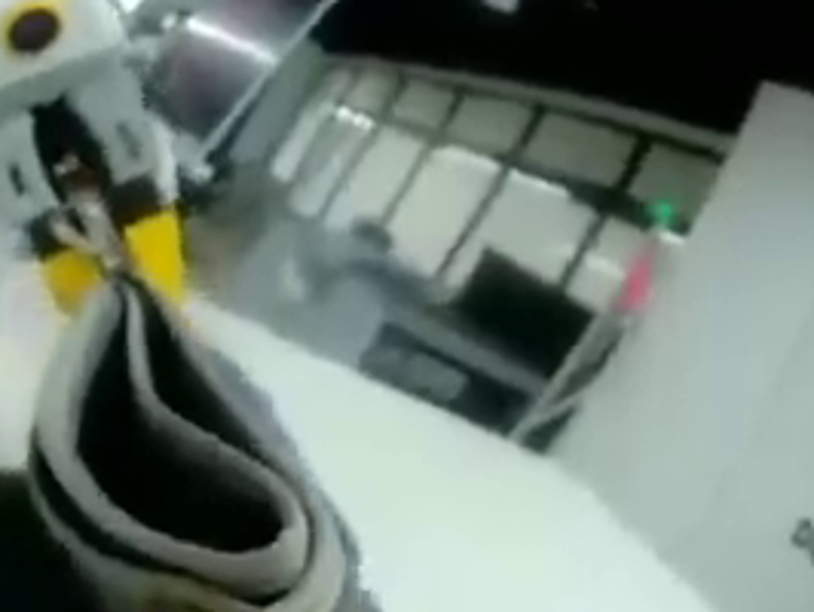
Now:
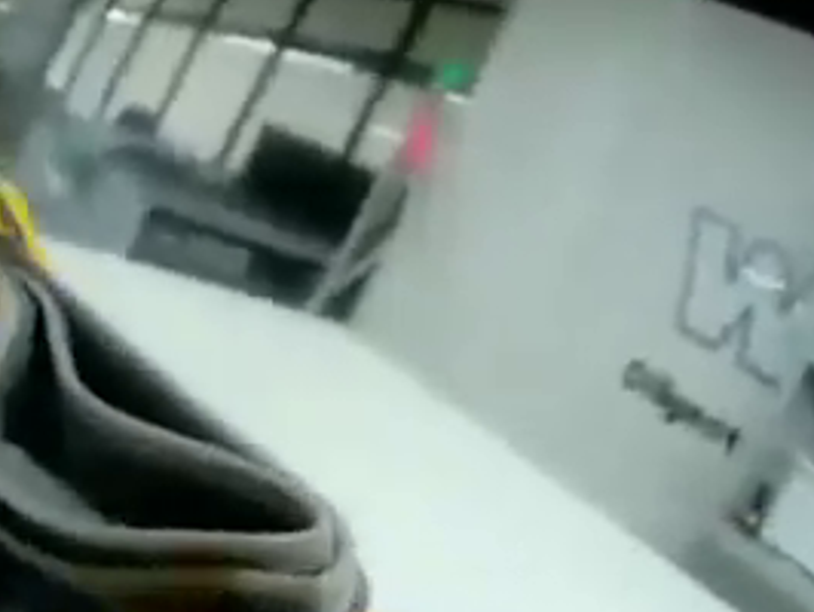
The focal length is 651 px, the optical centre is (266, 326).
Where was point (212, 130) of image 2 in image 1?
[436, 246]
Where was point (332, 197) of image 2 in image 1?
[545, 329]
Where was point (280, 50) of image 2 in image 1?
[504, 172]
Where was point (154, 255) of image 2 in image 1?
[376, 368]
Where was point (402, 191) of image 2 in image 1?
[616, 333]
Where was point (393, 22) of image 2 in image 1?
[615, 158]
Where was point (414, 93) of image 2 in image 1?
[634, 232]
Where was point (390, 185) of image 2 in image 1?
[606, 326]
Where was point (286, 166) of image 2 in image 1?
[501, 290]
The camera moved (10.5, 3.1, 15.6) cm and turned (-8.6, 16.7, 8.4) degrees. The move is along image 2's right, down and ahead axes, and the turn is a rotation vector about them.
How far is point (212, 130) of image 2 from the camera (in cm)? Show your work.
Same point in image 1: (436, 246)
Lens distortion: too large to triangulate
Depth ≈ 455.4 cm
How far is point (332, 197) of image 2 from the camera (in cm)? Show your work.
Same point in image 1: (545, 329)
Lens distortion: too large to triangulate
Depth ≈ 364.8 cm
